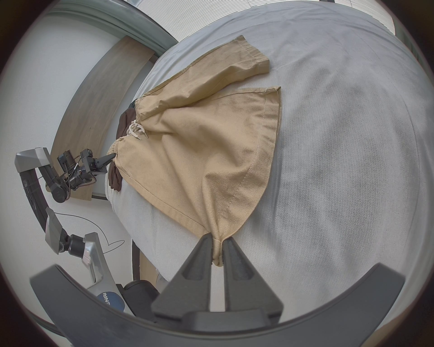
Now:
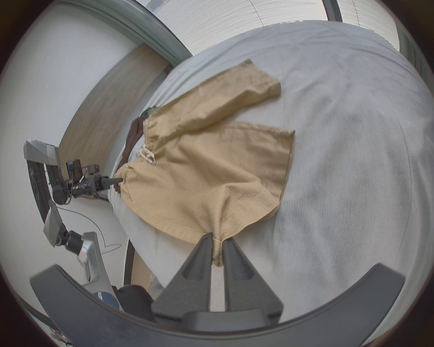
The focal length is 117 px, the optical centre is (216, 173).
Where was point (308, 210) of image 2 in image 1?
[312, 191]
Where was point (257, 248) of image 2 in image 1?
[258, 237]
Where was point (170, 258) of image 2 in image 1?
[169, 251]
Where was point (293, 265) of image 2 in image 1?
[299, 254]
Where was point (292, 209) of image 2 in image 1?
[295, 191]
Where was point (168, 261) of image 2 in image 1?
[168, 254]
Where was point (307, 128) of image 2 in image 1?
[306, 100]
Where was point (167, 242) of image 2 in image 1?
[164, 235]
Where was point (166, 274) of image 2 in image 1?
[167, 267]
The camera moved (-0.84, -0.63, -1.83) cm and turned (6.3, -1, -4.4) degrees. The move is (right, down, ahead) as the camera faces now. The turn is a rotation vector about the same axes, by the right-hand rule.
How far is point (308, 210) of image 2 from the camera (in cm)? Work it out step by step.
Match in image 1: (312, 191)
Lens distortion: too large to triangulate
Estimated depth ≈ 11.5 cm
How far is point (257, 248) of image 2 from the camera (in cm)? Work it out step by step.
Match in image 1: (258, 237)
Lens distortion: too large to triangulate
Estimated depth ≈ 13.2 cm
